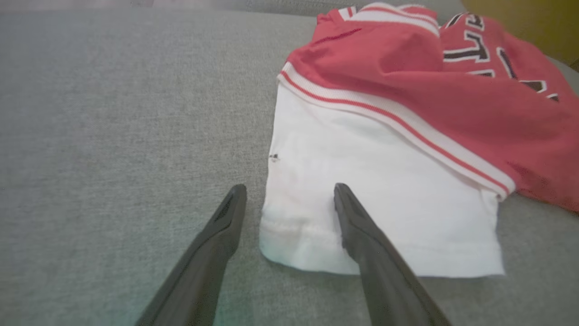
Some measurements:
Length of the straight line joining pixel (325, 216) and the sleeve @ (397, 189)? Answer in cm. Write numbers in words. five centimetres
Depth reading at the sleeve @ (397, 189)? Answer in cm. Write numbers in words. twelve centimetres
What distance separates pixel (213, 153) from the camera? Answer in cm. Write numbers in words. twelve centimetres
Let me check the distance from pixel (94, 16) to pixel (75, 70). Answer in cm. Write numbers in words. eight centimetres
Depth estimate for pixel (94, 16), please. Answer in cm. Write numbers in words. seventeen centimetres
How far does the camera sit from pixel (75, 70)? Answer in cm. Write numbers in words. thirteen centimetres
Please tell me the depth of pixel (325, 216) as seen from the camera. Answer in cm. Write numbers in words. ten centimetres
